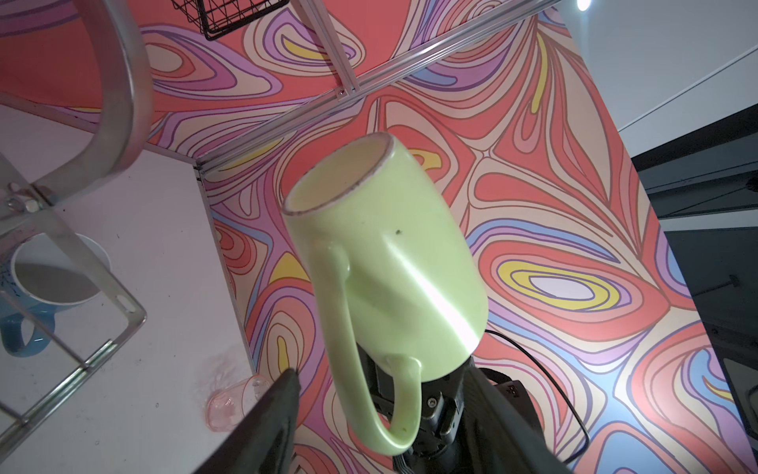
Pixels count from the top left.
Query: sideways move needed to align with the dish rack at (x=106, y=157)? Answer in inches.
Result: 4.7 to the left
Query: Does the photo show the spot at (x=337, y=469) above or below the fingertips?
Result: below
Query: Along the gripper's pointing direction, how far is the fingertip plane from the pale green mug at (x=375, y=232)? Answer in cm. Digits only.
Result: 2.6
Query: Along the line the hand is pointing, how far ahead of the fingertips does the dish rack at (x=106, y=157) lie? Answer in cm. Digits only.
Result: 5.9
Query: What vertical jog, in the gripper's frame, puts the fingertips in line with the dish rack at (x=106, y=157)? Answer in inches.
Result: 2.5 up
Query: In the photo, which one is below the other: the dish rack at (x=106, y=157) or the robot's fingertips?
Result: the robot's fingertips
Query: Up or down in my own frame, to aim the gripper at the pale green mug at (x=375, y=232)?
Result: up
